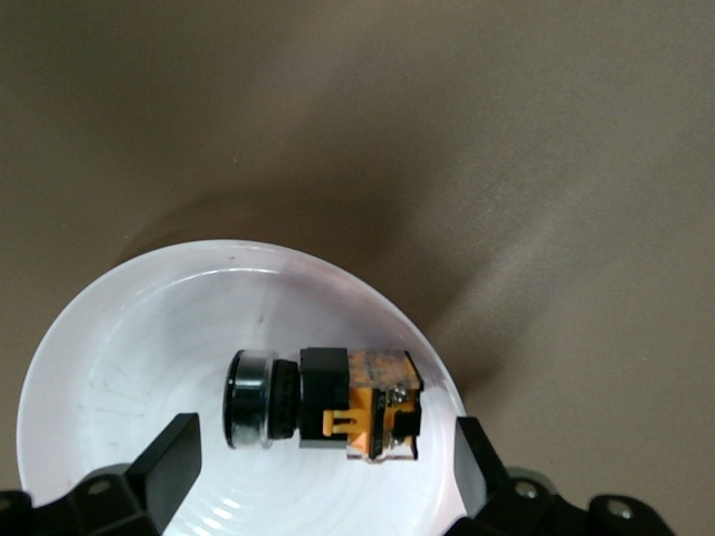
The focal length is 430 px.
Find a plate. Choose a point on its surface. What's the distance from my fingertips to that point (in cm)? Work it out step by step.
Where the fingertips would meet: at (331, 427), depth ≈ 16.4 cm
Plate: at (137, 354), depth ≈ 18.3 cm
Ahead = object depth − fingertip depth = 18.3 − 16.4 = 1.9 cm
Right of the fingertips ≈ -8.4 cm
Down from the fingertips ≈ -2.4 cm
Total distance = √(ahead² + right² + down²) = √(1.9² + (-8.4)² + (-2.4)²) = 8.9 cm
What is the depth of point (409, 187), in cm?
16.9
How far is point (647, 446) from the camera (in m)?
0.176
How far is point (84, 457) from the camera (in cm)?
19.0
